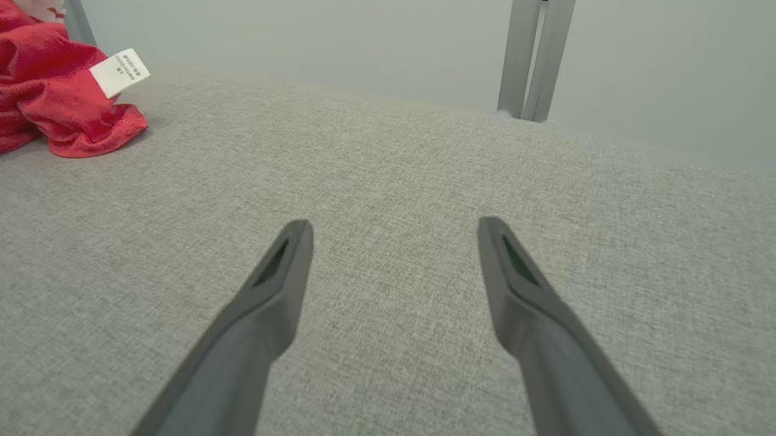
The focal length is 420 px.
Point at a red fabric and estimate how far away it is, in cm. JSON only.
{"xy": [13, 90], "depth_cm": 25.8}
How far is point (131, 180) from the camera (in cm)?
24.7
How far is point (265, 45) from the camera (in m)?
0.78
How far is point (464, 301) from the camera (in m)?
0.17
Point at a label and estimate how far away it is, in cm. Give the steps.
Position in the image: (122, 71)
Edges: (98, 84), (140, 60)
Apparent span = √((140 - 98)² + (84 - 60)²) = 48 px
Actual span ≈ 3.2 cm
Distance from the camera = focal length × actual span / apparent span = 420 × 3.2 / 48 = 28.0 cm
